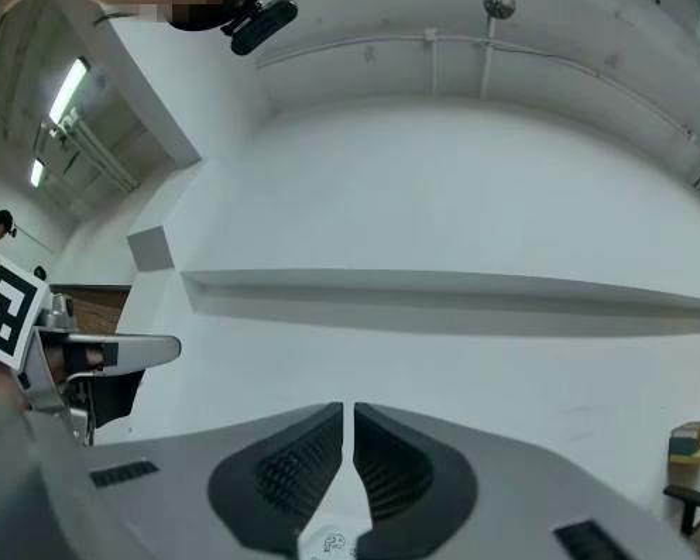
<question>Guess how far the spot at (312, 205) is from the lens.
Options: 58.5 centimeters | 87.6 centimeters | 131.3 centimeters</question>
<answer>87.6 centimeters</answer>
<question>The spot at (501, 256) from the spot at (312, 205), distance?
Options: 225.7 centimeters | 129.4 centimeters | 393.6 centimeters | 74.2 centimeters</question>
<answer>74.2 centimeters</answer>
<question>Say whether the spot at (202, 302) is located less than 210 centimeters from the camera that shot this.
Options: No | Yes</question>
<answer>Yes</answer>
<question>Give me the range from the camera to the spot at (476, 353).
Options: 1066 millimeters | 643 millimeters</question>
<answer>643 millimeters</answer>
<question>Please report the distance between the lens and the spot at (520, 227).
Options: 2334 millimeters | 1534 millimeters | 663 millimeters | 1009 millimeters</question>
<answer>663 millimeters</answer>
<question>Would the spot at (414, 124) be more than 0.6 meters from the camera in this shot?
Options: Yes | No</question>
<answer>Yes</answer>
